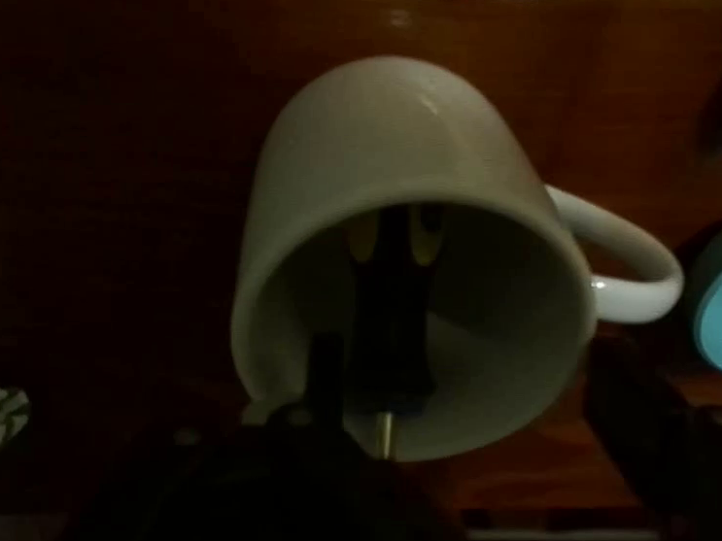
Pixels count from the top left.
Tell me if the screwdriver @ <391, 338> is nearer to the camera than 10 cm.
[A] No [B] Yes
Answer: A
How do the surface at <16, 197> and the surface at <429, 97> compare, which is closer to the camera?
[A] the surface at <429, 97> [B] the surface at <16, 197>
Answer: A
What's the camera depth reading for the surface at <344, 206>?
[A] 5.8 cm [B] 9.2 cm [C] 3.7 cm [D] 14.4 cm
Answer: D
depth of the surface at <57, 215>
[A] 5.3 cm [B] 11.5 cm [C] 2.5 cm [D] 24.7 cm
Answer: D
Does the surface at <482, 36> appear deeper in the image than the surface at <699, 529>?
[A] Yes [B] No
Answer: A
depth from camera for the surface at <27, 247>
[A] 39.3 cm [B] 25.4 cm [C] 60.9 cm
Answer: B
